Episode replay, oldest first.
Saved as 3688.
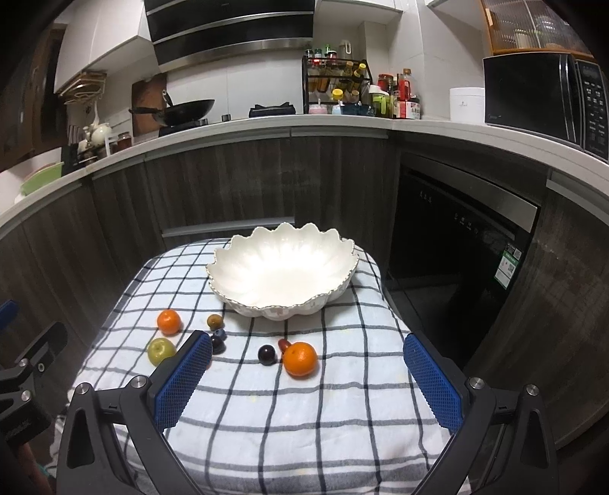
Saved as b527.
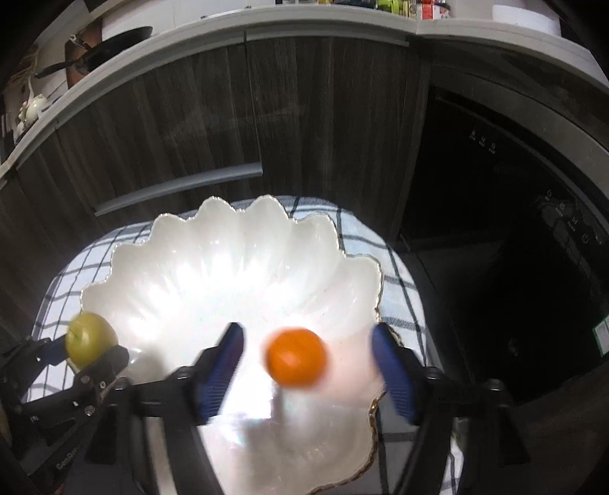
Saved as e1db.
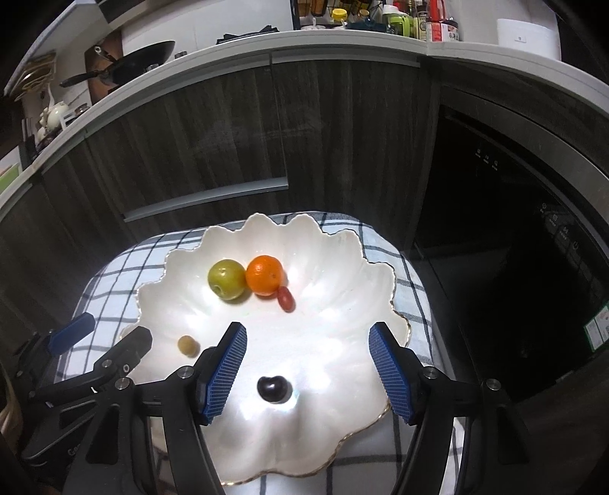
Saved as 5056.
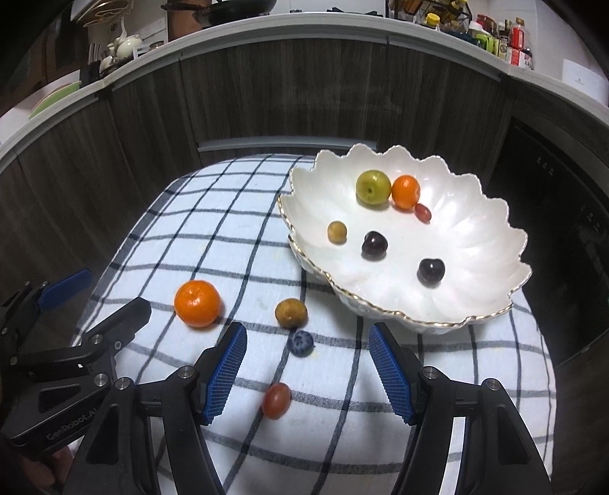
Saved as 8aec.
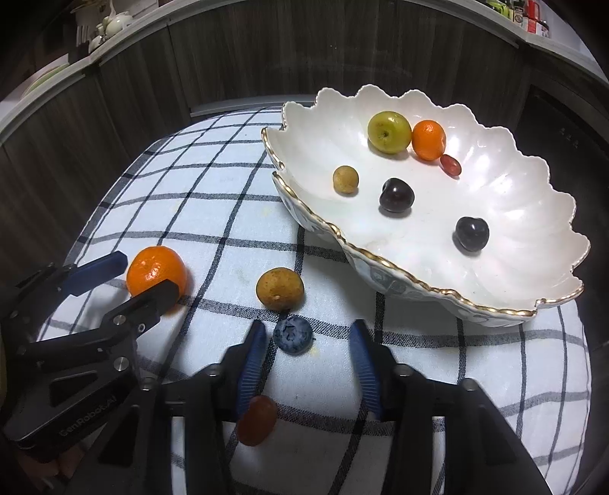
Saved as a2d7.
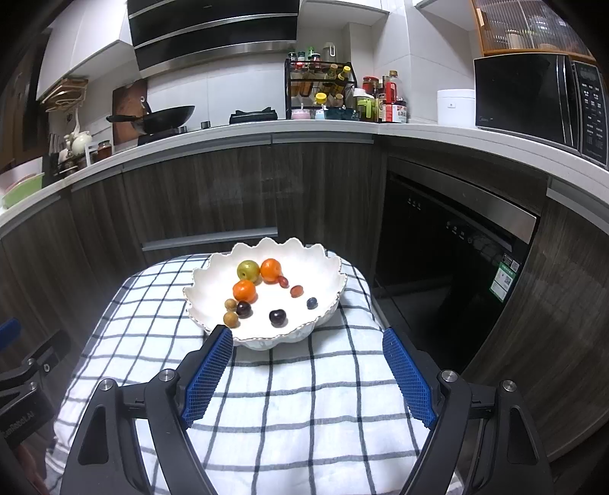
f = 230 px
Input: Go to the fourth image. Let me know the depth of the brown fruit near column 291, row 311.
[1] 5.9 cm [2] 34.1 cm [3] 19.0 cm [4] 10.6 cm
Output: 3
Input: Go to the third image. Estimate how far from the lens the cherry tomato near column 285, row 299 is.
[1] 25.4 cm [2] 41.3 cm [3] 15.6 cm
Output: 1
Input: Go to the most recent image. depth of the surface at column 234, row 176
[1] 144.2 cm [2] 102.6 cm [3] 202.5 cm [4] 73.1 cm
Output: 4
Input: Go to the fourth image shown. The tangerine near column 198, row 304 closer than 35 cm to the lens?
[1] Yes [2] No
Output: 1
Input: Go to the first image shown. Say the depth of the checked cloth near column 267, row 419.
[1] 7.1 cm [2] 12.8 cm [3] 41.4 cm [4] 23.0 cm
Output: 4
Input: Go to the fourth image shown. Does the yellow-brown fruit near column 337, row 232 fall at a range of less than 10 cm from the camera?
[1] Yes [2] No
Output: 2
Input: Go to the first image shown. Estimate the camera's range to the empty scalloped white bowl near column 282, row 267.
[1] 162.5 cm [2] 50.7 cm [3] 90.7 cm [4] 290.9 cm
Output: 2
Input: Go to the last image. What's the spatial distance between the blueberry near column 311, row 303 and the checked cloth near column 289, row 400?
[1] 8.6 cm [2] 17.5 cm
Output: 2
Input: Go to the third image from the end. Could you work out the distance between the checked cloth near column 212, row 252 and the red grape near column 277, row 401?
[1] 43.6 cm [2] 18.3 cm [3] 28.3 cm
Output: 2
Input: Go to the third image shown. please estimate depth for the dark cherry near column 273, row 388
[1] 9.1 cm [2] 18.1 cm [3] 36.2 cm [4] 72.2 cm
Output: 2
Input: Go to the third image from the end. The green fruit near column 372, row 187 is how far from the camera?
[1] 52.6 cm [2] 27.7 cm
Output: 2
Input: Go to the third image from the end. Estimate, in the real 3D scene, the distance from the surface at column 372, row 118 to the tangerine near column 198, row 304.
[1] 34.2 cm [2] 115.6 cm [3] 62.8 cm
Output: 3
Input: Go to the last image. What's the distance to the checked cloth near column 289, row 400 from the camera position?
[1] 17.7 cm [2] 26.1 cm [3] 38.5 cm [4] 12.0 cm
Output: 2
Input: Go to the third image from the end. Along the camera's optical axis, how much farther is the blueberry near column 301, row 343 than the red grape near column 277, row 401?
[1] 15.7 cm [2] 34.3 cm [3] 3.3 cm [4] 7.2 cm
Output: 3
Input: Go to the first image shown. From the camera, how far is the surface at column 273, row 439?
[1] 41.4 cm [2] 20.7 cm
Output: 2
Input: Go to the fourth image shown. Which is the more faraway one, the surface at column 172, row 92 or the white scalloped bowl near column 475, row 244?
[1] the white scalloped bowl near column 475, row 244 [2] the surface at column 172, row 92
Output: 2
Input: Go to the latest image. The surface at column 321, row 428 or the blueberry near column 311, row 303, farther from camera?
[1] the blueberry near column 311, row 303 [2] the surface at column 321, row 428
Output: 1
